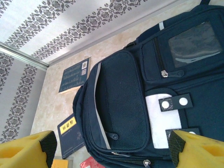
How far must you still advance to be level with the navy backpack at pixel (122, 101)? 20.8 cm.
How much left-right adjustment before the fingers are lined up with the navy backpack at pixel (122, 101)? 2.5 cm right.
